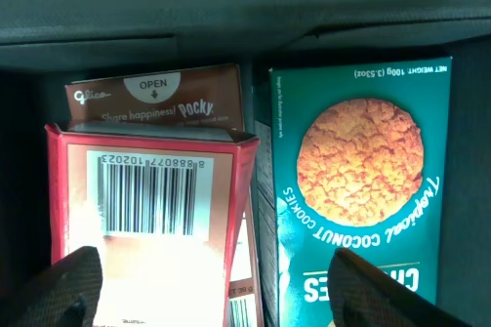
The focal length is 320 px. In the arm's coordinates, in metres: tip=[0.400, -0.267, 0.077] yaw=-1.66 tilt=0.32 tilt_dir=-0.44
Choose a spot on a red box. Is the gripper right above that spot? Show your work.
Red box: pixel (165, 248)
Spot straight below the gripper: (207, 251)
Gap right in the image ≈ -0.013 m
Gap up in the image ≈ 0.001 m
Image right, in the arm's axes = (cos(yaw), sin(yaw)) = (cos(-1.66), sin(-1.66)) = (-0.089, -0.996)
Image up, in the arm's axes = (-sin(yaw), cos(yaw)) = (0.996, -0.089)
Move = gap right × image right + gap up × image up = -0.013 × (-0.089, -0.996) + 0.001 × (0.996, -0.089) = (0.002, 0.013) m
Target = tip + move = (0.400, -0.267) + (0.002, 0.013) = (0.402, -0.254) m
Length of the move = √(0.002² + 0.013²) = 0.013 m
Lined up (within 0.02 m)? 0.013 < 0.02, so yes
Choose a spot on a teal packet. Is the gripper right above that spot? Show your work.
Teal packet: pixel (351, 120)
Spot straight below the gripper: (207, 251)
Gap right in the image ≈ 0.061 m
Gap up in the image ≈ 0.041 m
Image right, in the arm's axes = (cos(yaw), sin(yaw)) = (cos(-1.66), sin(-1.66)) = (-0.089, -0.996)
Image up, in the arm's axes = (-sin(yaw), cos(yaw)) = (0.996, -0.089)
Move = gap right × image right + gap up × image up = 0.061 × (-0.089, -0.996) + 0.041 × (0.996, -0.089) = (0.035, -0.064) m
Target = tip + move = (0.400, -0.267) + (0.035, -0.064) = (0.435, -0.331) m
Length of the move = √(0.035² + (-0.064)²) = 0.073 m
Lined up (within 0.02 m)? 0.073 ≥ 0.02, so no
